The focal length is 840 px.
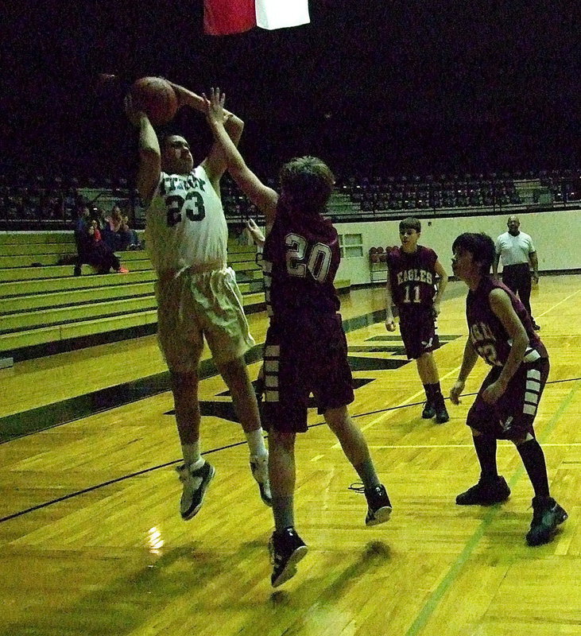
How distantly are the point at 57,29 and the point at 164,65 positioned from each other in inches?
97.7

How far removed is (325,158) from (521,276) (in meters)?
15.3

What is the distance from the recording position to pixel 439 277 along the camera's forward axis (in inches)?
249

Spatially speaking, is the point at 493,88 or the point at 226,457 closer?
the point at 226,457

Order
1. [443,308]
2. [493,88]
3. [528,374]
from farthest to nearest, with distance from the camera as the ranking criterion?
[493,88]
[443,308]
[528,374]

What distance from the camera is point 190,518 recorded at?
3762 millimetres

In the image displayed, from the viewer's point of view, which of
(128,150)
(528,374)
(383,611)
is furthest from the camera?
(128,150)

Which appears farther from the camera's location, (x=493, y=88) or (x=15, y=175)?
(x=493, y=88)

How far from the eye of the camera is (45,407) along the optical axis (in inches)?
287

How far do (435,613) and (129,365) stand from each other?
24.3ft

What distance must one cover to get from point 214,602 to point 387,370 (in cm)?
574

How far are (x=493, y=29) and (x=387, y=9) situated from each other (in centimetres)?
267

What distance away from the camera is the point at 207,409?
6.89m

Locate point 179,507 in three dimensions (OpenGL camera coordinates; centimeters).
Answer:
(-56, -95, -420)

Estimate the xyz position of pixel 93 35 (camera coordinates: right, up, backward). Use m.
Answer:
(-3.73, 5.34, -15.82)

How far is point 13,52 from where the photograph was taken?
15.7 metres

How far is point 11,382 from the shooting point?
347 inches

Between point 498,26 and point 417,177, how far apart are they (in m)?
7.07

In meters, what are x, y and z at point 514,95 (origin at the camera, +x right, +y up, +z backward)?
(6.34, 6.31, -23.67)

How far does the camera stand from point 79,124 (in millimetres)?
18312

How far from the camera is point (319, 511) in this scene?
3973 mm

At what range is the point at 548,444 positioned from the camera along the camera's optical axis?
5047mm

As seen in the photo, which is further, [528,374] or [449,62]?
[449,62]
